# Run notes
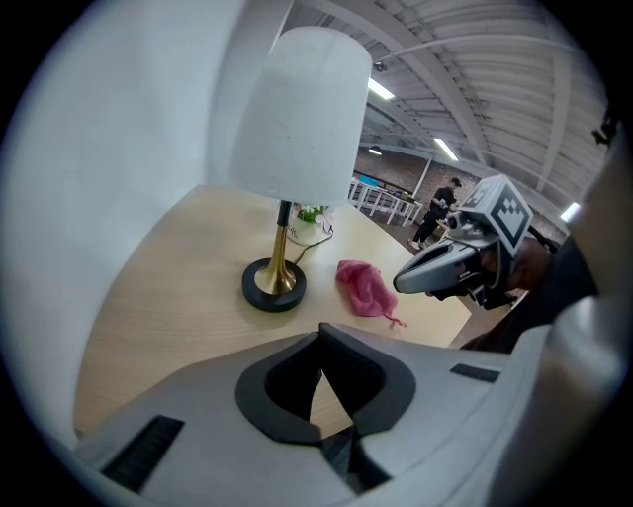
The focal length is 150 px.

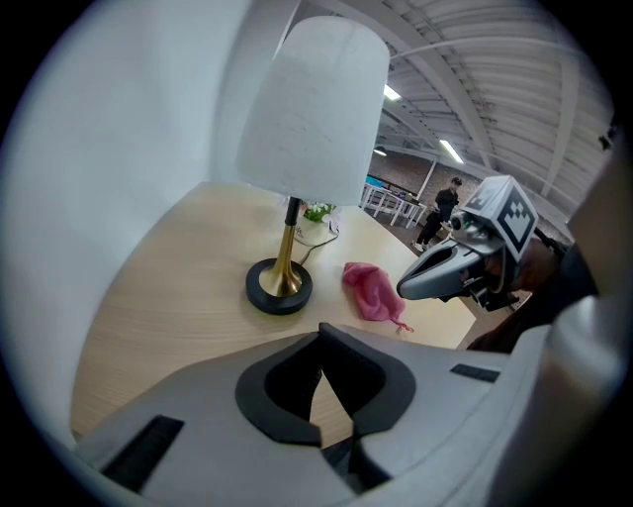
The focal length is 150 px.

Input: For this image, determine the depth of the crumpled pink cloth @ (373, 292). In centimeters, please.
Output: 29.8 cm
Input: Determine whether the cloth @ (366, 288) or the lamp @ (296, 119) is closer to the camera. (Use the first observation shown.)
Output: the lamp
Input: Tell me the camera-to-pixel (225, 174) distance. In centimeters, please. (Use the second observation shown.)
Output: 94.9 cm
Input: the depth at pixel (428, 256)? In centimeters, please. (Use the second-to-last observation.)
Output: 18.0 cm
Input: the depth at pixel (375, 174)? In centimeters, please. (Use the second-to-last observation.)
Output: 554.6 cm
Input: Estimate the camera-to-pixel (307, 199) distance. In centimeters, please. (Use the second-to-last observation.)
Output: 13.1 cm
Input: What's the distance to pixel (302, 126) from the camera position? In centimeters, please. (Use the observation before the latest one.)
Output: 10.2 cm
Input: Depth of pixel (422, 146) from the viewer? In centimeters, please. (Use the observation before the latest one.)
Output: 398.7 cm
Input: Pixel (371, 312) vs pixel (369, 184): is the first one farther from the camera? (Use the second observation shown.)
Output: no
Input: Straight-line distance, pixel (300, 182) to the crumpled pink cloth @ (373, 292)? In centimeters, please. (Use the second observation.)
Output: 26.6 cm
